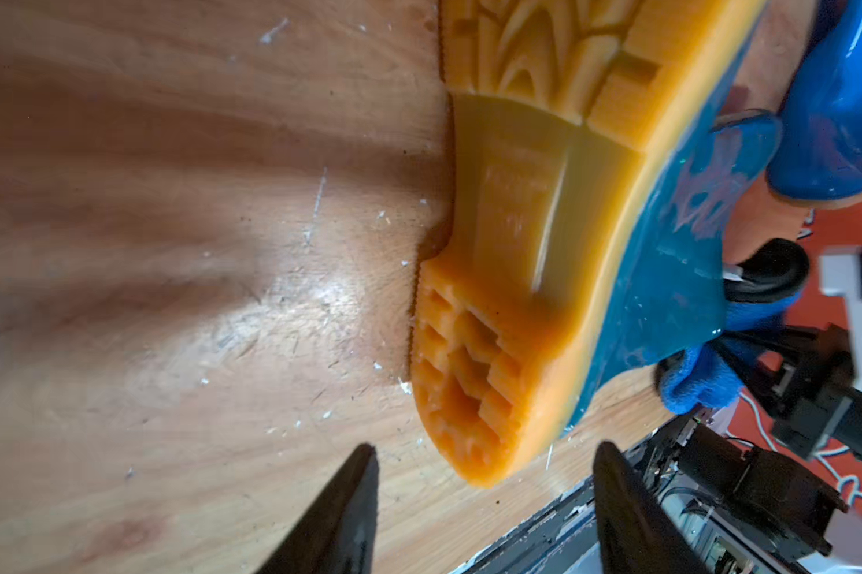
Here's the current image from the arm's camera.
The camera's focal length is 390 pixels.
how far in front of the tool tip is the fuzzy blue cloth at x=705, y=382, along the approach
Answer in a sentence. For the fingertips to be even with the fuzzy blue cloth at x=705, y=382, the arm must advance 0.204 m.
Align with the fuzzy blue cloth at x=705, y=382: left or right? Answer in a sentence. To grasp the fuzzy blue cloth at x=705, y=382, the jaws have to slide right.
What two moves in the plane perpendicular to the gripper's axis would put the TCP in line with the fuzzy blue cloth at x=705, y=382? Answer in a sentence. Aligning the claw with the fuzzy blue cloth at x=705, y=382 in the gripper's own frame takes 0.207 m right and 0.182 m down.
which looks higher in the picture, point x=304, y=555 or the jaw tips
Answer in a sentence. The jaw tips are higher in the picture.
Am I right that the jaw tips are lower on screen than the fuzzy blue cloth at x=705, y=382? Yes.
